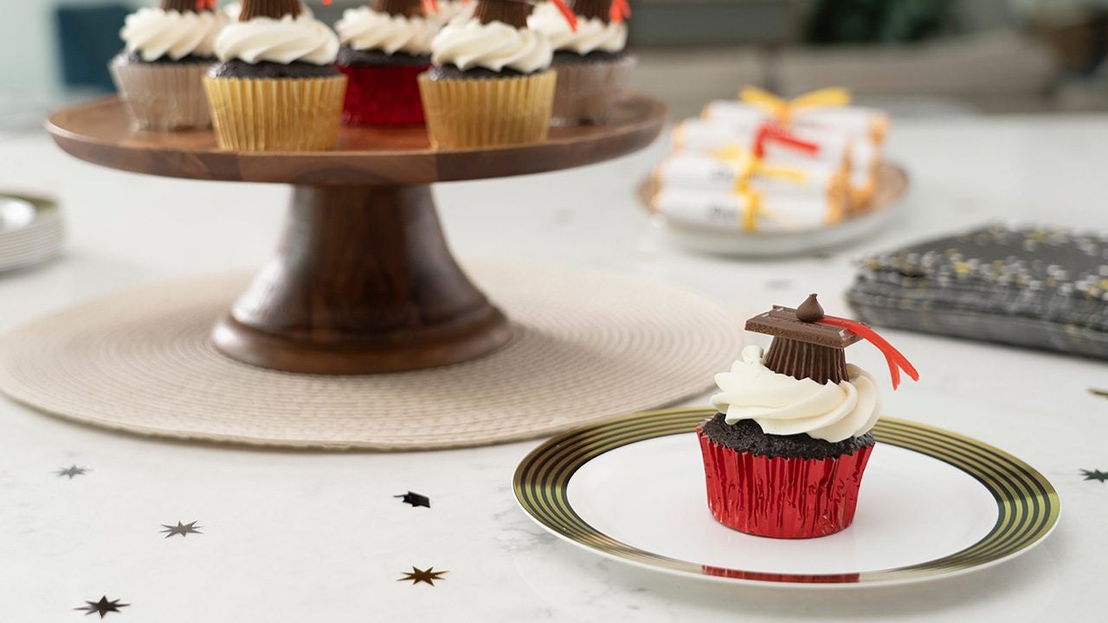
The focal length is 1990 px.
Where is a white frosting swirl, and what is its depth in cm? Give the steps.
Pixel: (795, 399)
Opposite edges: (716, 383), (879, 410)
Span in pixels = √((879 - 716)² + (410 - 383)²) = 165 px
Physical span ≈ 6.2 cm
Depth = focal length · physical span / span in pixels = 1990 · 6.2 / 165 = 74.8 cm
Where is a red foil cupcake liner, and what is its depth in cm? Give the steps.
Pixel: (782, 490)
Opposite edges: (706, 481), (857, 497)
Span in pixels = √((857 - 706)² + (497 - 481)²) = 152 px
Physical span ≈ 5.7 cm
Depth = focal length · physical span / span in pixels = 1990 · 5.7 / 152 = 74.6 cm
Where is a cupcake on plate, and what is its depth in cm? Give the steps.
Pixel: (795, 426)
Opposite edges: (756, 535), (830, 317)
Span in pixels = √((830 - 756)² + (535 - 317)²) = 230 px
Physical span ≈ 8.6 cm
Depth = focal length · physical span / span in pixels = 1990 · 8.6 / 230 = 74.4 cm
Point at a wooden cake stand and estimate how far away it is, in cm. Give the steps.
Pixel: (352, 233)
Opposite edges: (55, 140), (645, 144)
Span in pixels = √((645 - 55)² + (144 - 140)²) = 590 px
Physical span ≈ 29.7 cm
Depth = focal length · physical span / span in pixels = 1990 · 29.7 / 590 = 100.2 cm
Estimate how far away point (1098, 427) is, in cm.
90.4
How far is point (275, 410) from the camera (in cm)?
92.3
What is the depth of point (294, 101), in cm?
91.0
